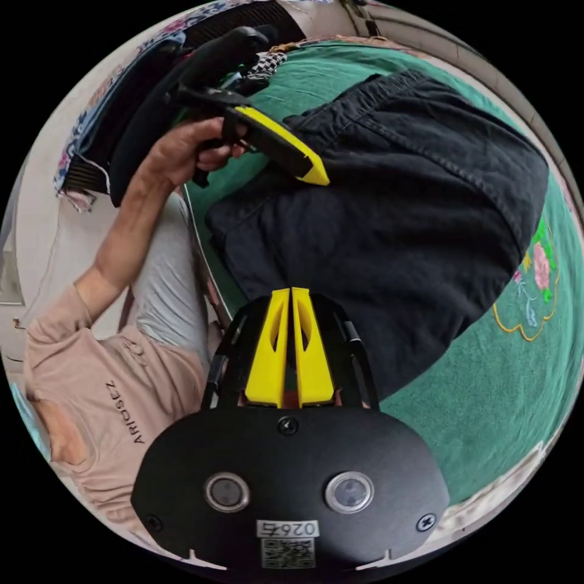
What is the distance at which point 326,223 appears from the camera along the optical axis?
16.4 cm

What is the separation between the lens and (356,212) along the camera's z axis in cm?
15.6

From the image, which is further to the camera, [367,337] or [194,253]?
[194,253]

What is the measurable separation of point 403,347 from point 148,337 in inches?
16.19

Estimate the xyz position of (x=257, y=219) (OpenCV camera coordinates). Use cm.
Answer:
(-4.2, -8.8, 18.5)

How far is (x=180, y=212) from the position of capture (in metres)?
0.268

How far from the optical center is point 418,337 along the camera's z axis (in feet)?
0.440

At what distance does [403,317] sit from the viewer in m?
0.139

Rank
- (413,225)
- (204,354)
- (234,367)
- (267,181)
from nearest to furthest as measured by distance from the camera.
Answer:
(234,367) → (413,225) → (267,181) → (204,354)

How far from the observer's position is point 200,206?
0.264 m

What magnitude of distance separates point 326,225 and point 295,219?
0.033 metres

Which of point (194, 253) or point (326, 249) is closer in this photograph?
point (326, 249)

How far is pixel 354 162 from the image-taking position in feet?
0.502

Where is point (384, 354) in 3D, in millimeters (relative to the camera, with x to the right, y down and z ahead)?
(87, 55, 144)

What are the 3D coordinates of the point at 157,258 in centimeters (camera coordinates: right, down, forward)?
(-25.2, -7.0, 25.6)

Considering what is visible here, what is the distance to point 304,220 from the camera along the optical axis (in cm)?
16.9

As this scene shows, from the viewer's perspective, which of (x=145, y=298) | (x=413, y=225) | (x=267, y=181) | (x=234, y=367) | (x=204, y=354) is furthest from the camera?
(x=204, y=354)

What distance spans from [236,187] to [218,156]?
0.095m

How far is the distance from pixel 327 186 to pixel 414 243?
0.109 meters

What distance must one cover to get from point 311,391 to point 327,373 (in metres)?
0.010

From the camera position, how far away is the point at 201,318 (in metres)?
0.368

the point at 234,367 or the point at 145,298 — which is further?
the point at 145,298

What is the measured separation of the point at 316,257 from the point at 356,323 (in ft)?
0.249
